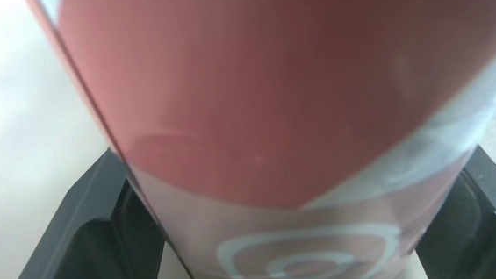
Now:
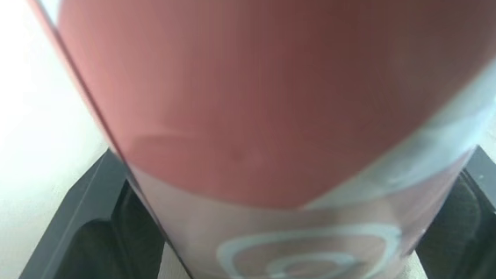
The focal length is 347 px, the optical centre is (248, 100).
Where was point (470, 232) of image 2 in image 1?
on the gripper
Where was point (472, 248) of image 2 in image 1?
on the gripper
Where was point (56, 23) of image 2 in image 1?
on the gripper
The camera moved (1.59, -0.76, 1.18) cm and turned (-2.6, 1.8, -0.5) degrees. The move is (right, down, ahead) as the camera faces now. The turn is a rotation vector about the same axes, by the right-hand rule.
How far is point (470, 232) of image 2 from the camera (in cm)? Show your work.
Match in image 1: it moves with the camera, so can't triangulate
Estimated depth ≈ 6.1 cm
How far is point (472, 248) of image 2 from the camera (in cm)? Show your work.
Match in image 1: it moves with the camera, so can't triangulate
Estimated depth ≈ 6.1 cm
